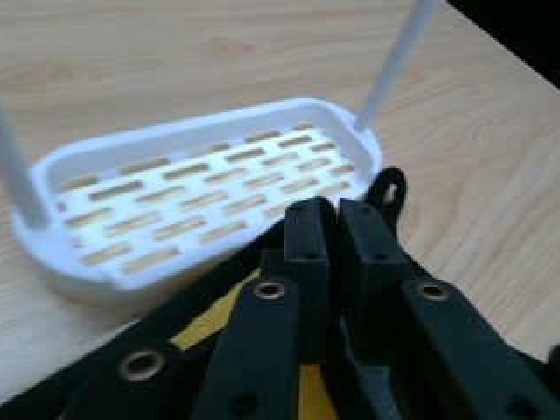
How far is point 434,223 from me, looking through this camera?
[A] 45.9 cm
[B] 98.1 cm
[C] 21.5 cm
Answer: C
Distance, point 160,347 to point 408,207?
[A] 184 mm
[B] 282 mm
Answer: A
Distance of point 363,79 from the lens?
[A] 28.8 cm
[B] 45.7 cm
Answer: A
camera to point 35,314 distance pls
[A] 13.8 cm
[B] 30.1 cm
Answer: A
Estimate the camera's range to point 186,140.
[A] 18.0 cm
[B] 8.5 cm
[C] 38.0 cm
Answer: A
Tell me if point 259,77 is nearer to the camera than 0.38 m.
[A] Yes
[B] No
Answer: A
